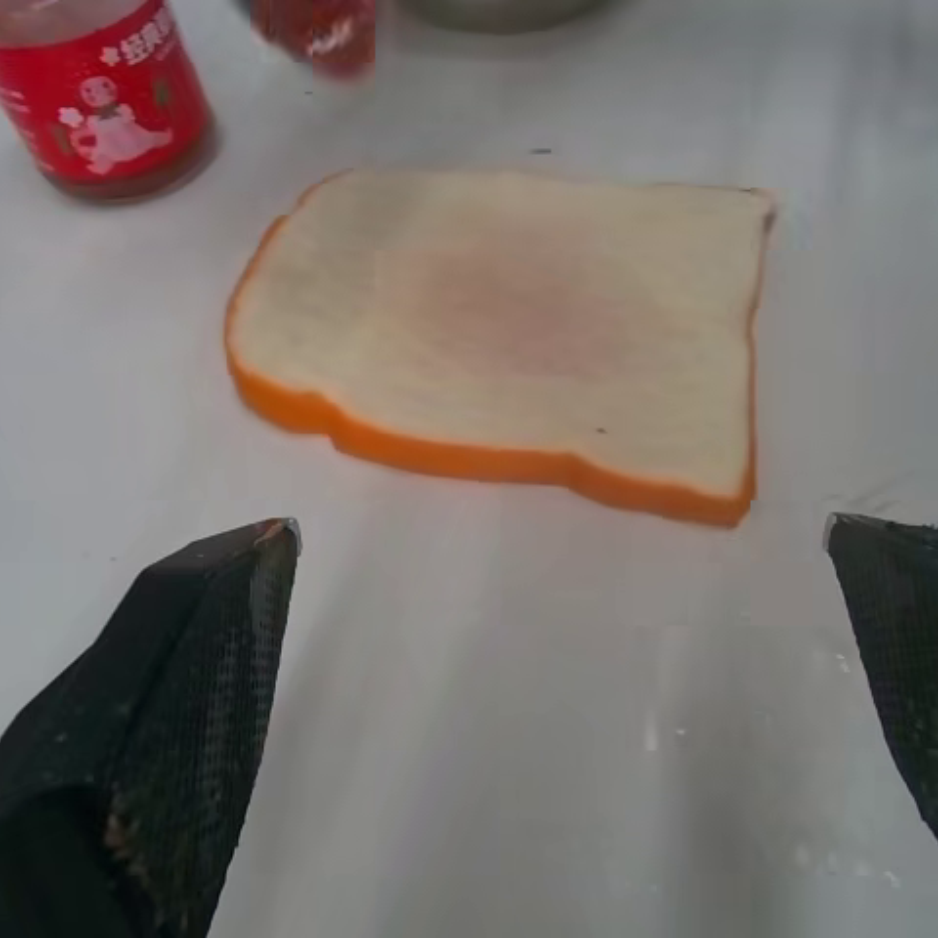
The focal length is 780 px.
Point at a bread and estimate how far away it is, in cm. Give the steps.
Pixel: (511, 335)
Edges: (225, 321), (754, 359)
Apparent span = sqrt((754 - 225)^2 + (359 - 321)^2) = 530 px
True span ≈ 13.5 cm
Depth = focal length * true span / apparent span = 780 * 13.5 / 530 = 19.9 cm
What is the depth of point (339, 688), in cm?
15.8
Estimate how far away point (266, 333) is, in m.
0.198
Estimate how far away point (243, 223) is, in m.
0.241
